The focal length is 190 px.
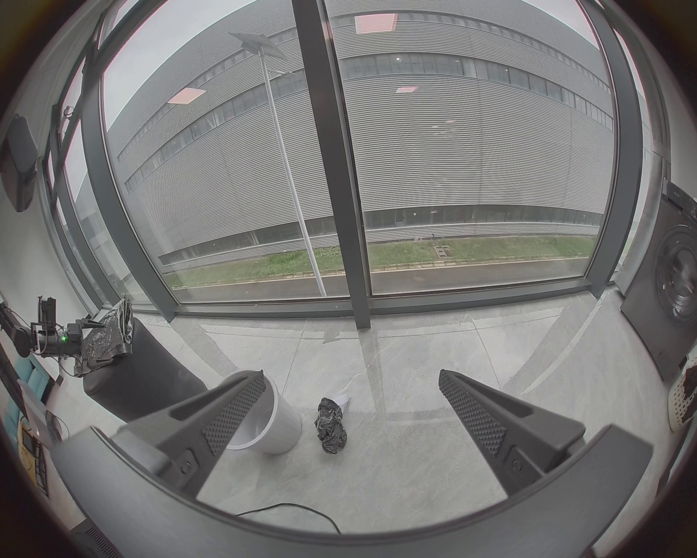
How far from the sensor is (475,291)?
0.804 metres

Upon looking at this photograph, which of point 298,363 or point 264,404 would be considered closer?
point 264,404

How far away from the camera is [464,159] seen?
0.494 m

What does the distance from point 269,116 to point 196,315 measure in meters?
1.281

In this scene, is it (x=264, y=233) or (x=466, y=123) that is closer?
(x=466, y=123)

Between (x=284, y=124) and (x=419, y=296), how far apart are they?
2.916 feet

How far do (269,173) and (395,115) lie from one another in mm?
474

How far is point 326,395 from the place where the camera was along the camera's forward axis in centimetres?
60.9

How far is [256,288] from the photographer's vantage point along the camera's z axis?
969mm

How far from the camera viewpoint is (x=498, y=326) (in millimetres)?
678

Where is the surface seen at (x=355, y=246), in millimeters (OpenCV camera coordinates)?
(27, -109, 592)

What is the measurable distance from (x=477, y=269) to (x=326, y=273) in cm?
70.0

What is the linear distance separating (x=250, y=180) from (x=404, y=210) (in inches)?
23.34

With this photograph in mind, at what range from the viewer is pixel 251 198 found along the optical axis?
2.190ft

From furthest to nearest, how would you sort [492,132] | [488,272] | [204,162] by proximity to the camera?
1. [488,272]
2. [204,162]
3. [492,132]

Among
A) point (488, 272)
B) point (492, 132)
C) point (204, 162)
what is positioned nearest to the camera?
point (492, 132)

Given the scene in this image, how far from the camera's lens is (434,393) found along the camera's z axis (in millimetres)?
540

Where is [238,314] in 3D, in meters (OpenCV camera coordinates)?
(-0.640, 0.199, 1.010)

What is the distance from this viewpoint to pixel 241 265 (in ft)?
2.886

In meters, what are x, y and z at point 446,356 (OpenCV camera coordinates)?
(0.383, 0.290, 0.638)

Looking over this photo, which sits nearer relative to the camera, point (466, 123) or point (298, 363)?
point (466, 123)

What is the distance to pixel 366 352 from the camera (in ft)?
2.393

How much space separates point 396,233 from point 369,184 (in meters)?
0.211
